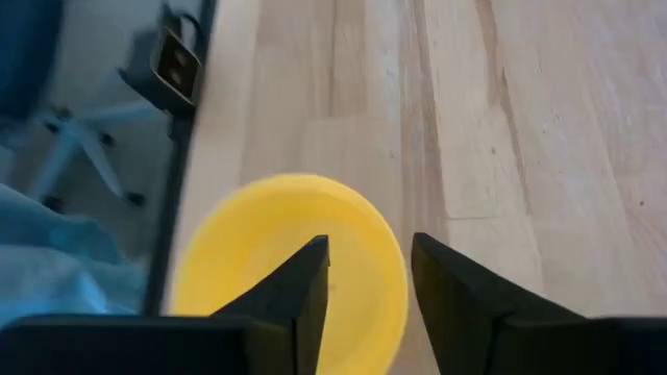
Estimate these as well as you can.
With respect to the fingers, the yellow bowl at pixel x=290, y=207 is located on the left.
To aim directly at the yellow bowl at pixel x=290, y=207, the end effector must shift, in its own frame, down.
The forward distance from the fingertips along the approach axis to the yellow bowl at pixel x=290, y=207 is 8 cm.
